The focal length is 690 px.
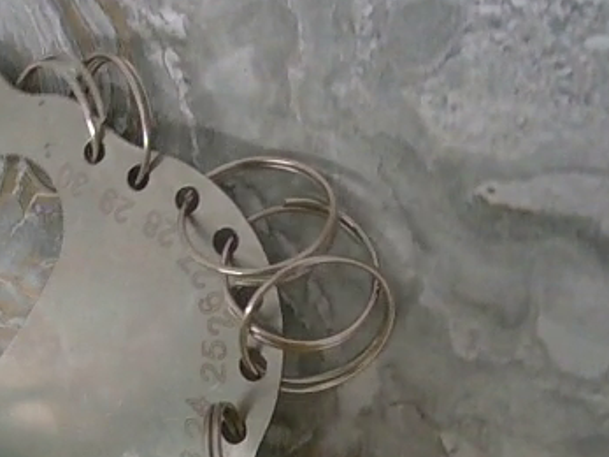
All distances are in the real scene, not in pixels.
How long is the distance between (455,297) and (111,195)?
5.8cm

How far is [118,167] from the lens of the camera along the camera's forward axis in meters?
0.11

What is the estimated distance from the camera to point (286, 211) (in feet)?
0.35

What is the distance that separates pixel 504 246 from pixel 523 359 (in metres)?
0.02

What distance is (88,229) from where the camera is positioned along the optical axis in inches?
4.57

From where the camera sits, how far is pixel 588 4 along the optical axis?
0.10 meters

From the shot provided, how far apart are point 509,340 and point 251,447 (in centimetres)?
4.2

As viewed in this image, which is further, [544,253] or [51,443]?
[51,443]

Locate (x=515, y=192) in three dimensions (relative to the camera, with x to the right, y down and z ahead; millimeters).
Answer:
(29, -5, 98)

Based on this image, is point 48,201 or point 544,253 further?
point 48,201

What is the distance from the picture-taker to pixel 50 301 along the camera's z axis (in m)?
0.12

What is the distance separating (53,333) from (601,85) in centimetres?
9.4

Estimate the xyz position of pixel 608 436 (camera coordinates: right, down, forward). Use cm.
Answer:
(4.0, 2.8, 9.4)

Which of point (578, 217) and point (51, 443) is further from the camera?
point (51, 443)

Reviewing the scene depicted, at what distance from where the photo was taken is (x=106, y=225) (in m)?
0.12

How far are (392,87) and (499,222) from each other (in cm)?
2.5

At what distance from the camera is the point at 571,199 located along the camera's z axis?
0.10 m

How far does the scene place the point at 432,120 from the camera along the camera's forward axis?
10.1 cm

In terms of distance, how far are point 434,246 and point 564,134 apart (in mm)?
23

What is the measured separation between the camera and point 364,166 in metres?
0.10

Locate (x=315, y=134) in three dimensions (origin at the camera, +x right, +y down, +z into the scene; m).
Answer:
(0.001, -0.014, 0.106)
